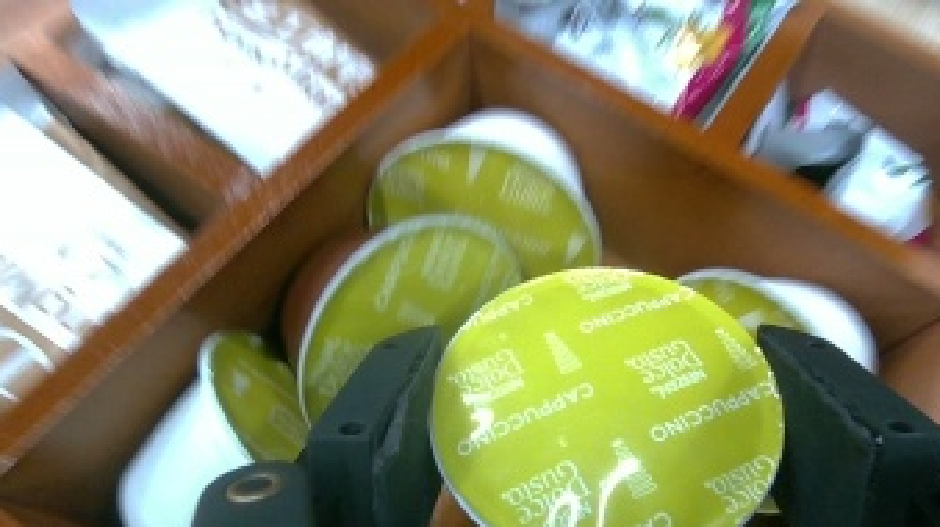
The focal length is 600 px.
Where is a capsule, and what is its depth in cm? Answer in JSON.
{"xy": [769, 309], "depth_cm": 11.5}
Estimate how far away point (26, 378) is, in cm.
10.7
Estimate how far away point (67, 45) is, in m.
0.118
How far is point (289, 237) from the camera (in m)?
0.115
